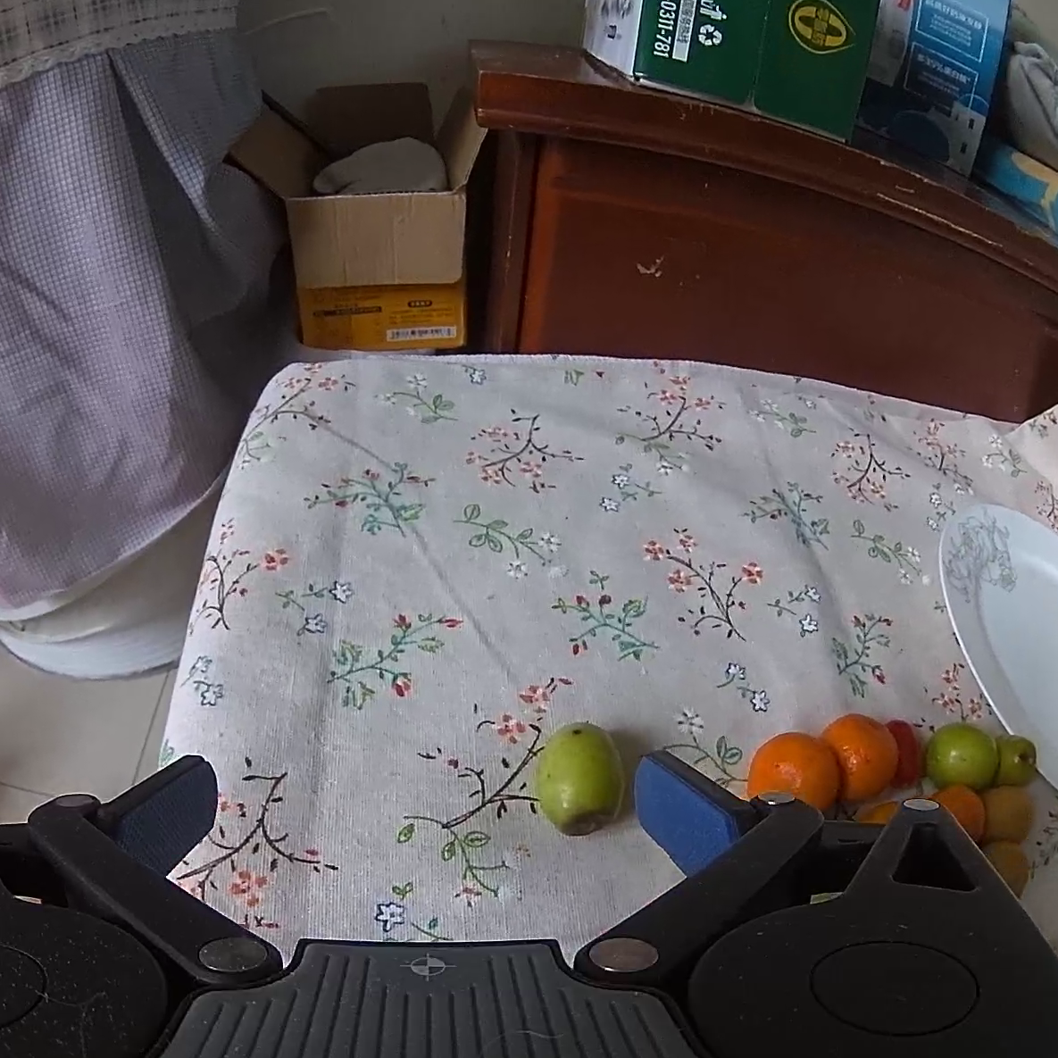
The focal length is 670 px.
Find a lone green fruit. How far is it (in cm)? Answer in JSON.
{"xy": [578, 776], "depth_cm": 19.1}
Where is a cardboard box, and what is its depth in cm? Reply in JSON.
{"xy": [380, 242], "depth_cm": 41.8}
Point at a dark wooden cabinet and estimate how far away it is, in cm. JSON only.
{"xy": [787, 251], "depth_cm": 28.7}
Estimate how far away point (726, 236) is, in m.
0.29
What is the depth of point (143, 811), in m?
0.10
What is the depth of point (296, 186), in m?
0.43
